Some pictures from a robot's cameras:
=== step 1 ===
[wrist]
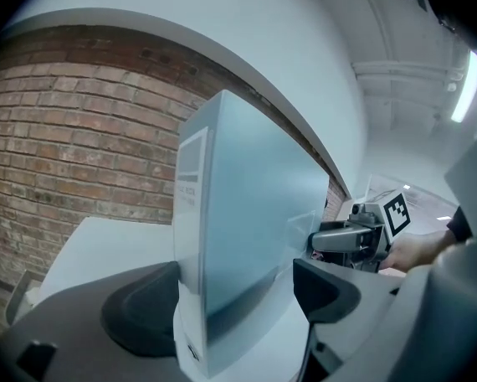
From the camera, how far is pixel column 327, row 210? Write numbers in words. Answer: One hundred sixty-two centimetres
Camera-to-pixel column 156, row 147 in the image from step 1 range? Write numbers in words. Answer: Forty centimetres
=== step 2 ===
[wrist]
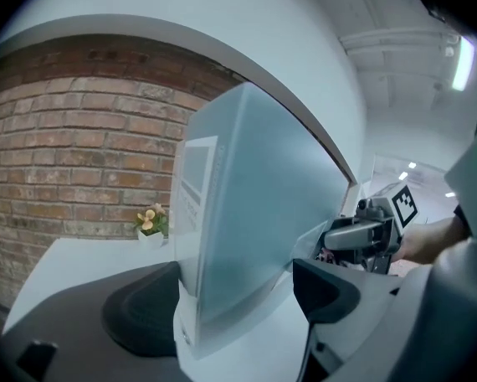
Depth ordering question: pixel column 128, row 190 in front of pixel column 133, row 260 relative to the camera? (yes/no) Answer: No
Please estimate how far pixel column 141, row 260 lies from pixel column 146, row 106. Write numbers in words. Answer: Forty-eight centimetres
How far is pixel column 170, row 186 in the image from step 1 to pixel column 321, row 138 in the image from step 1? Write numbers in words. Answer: Ninety centimetres
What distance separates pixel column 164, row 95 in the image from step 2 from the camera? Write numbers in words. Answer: Thirty-three centimetres
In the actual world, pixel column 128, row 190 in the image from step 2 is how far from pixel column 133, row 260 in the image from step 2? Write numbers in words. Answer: Twenty-two centimetres
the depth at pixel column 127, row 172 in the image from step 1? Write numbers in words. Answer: Thirty-six centimetres
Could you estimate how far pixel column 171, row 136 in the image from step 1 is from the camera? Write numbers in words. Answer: Forty-one centimetres
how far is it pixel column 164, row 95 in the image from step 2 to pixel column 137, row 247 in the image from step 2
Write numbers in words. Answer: Fifty-one centimetres
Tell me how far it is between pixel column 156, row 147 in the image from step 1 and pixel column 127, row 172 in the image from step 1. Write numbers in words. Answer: Fourteen centimetres
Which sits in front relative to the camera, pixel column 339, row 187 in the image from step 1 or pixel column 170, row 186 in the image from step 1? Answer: Pixel column 170, row 186 in the image from step 1
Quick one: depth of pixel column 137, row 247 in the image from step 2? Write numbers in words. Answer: Thirty-three centimetres
